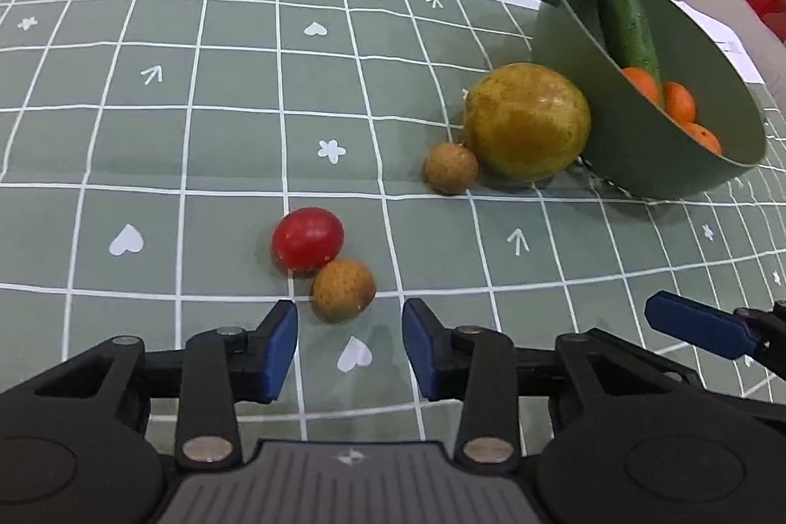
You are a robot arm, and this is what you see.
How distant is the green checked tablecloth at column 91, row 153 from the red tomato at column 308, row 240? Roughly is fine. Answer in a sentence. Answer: The Euclidean distance from the red tomato to the green checked tablecloth measures 0.12 meters.
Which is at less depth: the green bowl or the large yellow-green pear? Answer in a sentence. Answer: Looking at the green bowl and the large yellow-green pear, the camera sits closer to the large yellow-green pear.
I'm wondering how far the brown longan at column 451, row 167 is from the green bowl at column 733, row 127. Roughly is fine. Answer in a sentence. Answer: Going straight from the green bowl to the brown longan covers 0.25 meters.
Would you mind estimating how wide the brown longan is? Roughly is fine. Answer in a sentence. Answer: The physical width of the brown longan comes out to 0.03 meters.
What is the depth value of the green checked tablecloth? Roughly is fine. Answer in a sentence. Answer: From the viewpoint of this photo, the green checked tablecloth is 0.21 meters away.
